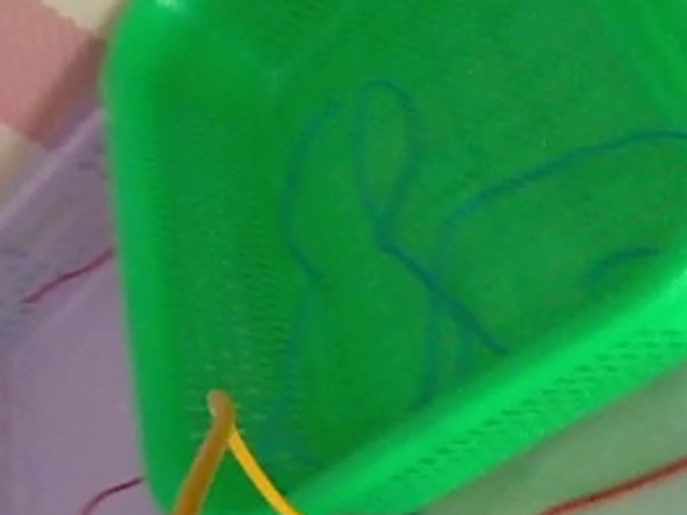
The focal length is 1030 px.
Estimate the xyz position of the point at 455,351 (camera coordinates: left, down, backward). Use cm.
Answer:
(-4.7, 4.1, -46.1)

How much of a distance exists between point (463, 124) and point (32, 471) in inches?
14.07

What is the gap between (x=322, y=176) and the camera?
571 mm

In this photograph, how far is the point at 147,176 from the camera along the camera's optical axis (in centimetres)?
53.2

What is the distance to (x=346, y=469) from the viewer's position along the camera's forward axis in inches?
13.86

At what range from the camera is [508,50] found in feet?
1.69

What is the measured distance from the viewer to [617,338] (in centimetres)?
31.2

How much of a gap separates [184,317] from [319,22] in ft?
0.73

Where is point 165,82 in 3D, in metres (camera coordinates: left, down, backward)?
(0.103, -0.101, -0.595)

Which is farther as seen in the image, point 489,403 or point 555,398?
point 555,398

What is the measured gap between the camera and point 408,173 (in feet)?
1.72

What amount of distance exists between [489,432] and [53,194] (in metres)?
0.37

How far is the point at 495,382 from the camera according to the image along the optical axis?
32.4 cm

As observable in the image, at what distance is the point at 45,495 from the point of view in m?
0.63

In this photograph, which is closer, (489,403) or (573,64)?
(489,403)

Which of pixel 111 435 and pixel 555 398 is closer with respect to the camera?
pixel 555 398

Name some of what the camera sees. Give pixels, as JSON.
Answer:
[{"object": "red strand", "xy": [617, 490]}]

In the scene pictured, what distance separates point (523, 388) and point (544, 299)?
0.405ft
